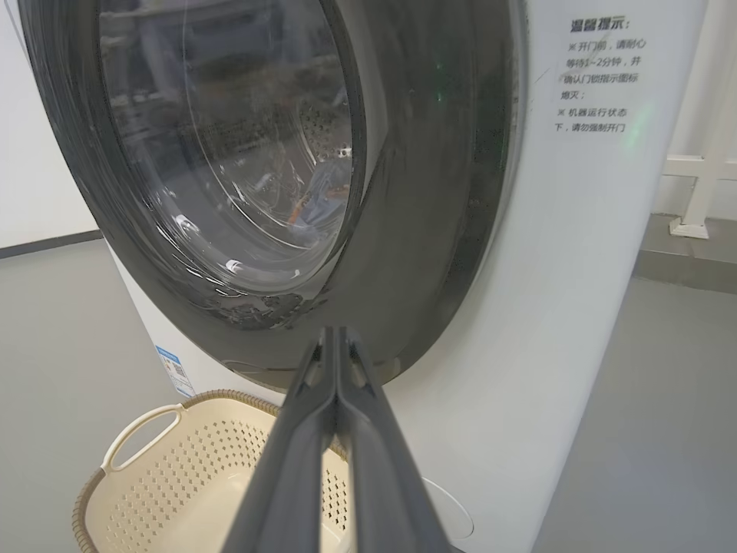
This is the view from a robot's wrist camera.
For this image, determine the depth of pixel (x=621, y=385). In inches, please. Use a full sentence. Measured from the camera, pixel (x=621, y=385) is 25.4 inches away.
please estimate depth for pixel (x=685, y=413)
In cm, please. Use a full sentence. Pixel (x=685, y=413) lies at roughly 59.3 centimeters from the camera.
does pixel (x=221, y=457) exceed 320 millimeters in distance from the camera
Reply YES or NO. YES
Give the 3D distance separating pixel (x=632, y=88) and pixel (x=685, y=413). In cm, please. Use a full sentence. In the real scene, pixel (x=632, y=88) and pixel (x=685, y=413) are separated by 62.5 centimeters, point to point.
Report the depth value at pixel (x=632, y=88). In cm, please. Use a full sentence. Looking through the camera, pixel (x=632, y=88) is about 15.8 centimeters away.
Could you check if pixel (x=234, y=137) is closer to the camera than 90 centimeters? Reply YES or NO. YES
